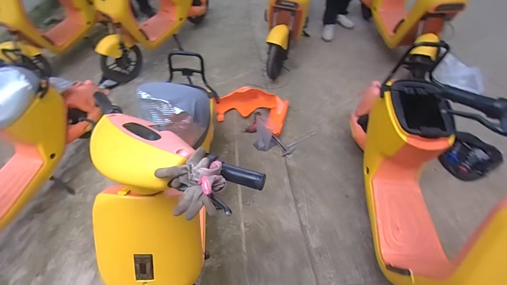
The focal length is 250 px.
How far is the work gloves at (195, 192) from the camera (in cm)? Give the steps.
Opposite edges: (189, 157), (216, 213)
Physical size ≈ 12.6 cm
Size in the image = sqrt((216 - 189)^2 + (213 - 157)^2) = 62 px
Distance = focal length * physical size / size in the image = 250 * 12.6 / 62 = 50.8 cm
